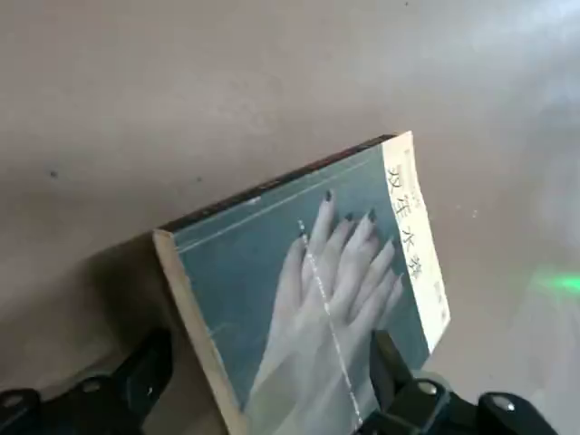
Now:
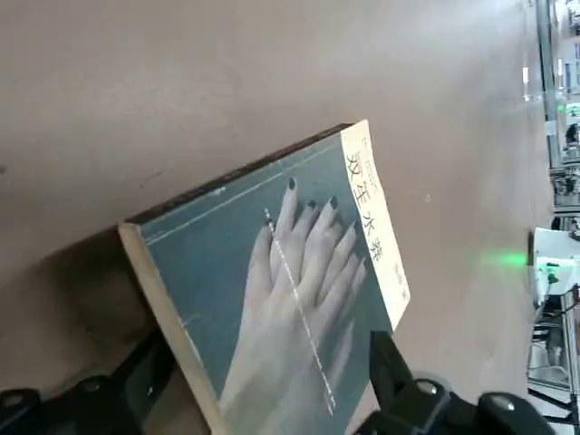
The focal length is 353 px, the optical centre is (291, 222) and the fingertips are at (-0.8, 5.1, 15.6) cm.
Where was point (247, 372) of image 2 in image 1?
[271, 383]
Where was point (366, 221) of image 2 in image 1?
[406, 236]
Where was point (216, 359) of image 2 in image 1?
[240, 368]
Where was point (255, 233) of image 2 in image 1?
[287, 244]
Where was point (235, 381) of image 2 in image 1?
[259, 390]
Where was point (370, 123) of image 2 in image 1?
[414, 135]
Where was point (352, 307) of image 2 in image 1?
[387, 325]
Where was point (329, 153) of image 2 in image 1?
[369, 165]
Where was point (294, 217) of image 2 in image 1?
[329, 230]
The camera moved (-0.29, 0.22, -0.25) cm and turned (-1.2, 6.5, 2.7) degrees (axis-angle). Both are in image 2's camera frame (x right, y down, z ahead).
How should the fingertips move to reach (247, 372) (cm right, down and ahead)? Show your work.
Match in image 1: (271, 383)
Lens distortion: small
With the camera's turn undone = (271, 383) rotated by (1.2, -6.5, -2.7) degrees = (238, 378)
Shift in x = 238 - 247 = -9 px, too small to triangulate
Estimated depth: about 15.0 cm
Right of the camera = (x - centre x) * depth / focal length = (247 - 291) * 15.0 / 353 = -1.9 cm
Down from the camera = (y - centre y) * depth / focal length = (372 - 222) * 15.0 / 353 = 6.4 cm
Offset = (right, down, depth) - fingertips = (-1.9, 6.4, 15.0) - (-0.8, 5.1, 15.6) = (-1.1, 1.3, -0.6) cm
Between the fingers? maybe
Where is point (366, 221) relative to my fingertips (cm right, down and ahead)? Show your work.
Match in image 1: (406, 236)
Lens distortion: small
With the camera's turn undone = (406, 236) rotated by (1.2, -6.5, -2.7) degrees = (363, 224)
Shift in x = 363 - 366 = -3 px, too small to triangulate
Estimated depth: about 26.2 cm
Right of the camera = (x - centre x) * depth / focal length = (366 - 291) * 26.2 / 353 = 5.6 cm
Down from the camera = (y - centre y) * depth / focal length = (221 - 222) * 26.2 / 353 = -0.1 cm
Offset = (right, down, depth) - fingertips = (5.6, -0.1, 26.2) - (-0.8, 5.1, 15.6) = (6.4, -5.2, 10.6) cm
Between the fingers? no
